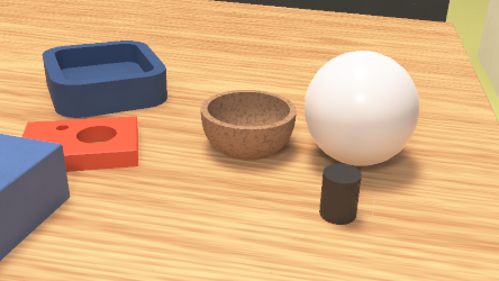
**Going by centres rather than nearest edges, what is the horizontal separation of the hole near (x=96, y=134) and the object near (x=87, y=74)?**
93 mm.

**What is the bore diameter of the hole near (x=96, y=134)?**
22 mm.

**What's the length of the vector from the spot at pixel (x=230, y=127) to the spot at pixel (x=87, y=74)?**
162 mm.

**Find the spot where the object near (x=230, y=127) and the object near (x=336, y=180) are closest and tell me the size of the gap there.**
47 mm.

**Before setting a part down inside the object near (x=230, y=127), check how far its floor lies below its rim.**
22 mm.

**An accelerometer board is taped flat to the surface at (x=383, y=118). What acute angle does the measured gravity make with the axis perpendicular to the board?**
76 deg.

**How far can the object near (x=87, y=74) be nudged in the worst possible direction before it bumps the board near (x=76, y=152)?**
24 mm.

